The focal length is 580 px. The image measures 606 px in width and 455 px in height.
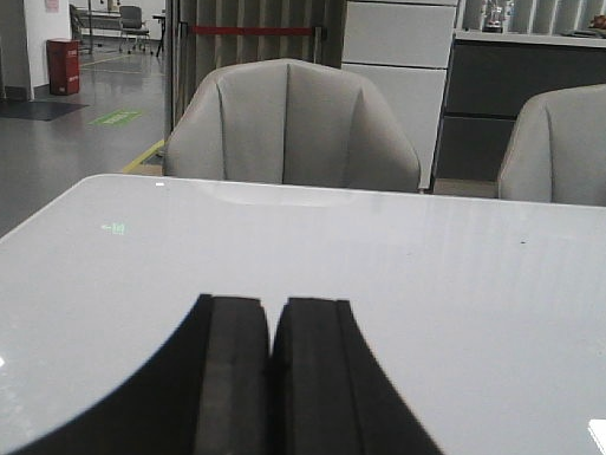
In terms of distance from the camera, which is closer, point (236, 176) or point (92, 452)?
point (92, 452)

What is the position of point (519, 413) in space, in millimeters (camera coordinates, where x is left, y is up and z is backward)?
(-154, -133, -431)

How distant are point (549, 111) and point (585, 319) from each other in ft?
1.988

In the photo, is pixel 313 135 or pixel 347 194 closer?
pixel 347 194

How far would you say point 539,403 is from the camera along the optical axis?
1.454ft

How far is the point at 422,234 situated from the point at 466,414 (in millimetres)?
352

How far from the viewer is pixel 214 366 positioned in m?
0.091

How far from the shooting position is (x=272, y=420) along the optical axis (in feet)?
0.269

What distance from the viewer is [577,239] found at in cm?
77.5

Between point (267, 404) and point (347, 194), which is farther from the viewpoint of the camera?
point (347, 194)

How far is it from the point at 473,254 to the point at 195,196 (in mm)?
391

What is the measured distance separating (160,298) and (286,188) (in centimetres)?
39.6

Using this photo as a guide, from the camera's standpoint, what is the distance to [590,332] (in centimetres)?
54.7

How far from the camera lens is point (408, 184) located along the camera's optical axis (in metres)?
1.088

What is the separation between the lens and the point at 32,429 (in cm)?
37.2

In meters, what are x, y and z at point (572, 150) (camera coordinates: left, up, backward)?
(-0.485, 0.139, -1.074)

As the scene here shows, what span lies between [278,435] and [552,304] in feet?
1.893

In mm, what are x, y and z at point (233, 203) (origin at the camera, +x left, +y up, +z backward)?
(99, 34, -817)

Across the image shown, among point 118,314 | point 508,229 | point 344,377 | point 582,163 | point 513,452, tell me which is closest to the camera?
point 344,377

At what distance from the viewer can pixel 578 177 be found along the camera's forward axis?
1.077m

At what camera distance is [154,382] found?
8.4cm

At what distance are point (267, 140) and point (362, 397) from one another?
1.108m

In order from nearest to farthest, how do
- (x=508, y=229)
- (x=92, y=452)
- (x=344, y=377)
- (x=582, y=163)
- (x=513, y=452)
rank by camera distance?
(x=92, y=452) → (x=344, y=377) → (x=513, y=452) → (x=508, y=229) → (x=582, y=163)
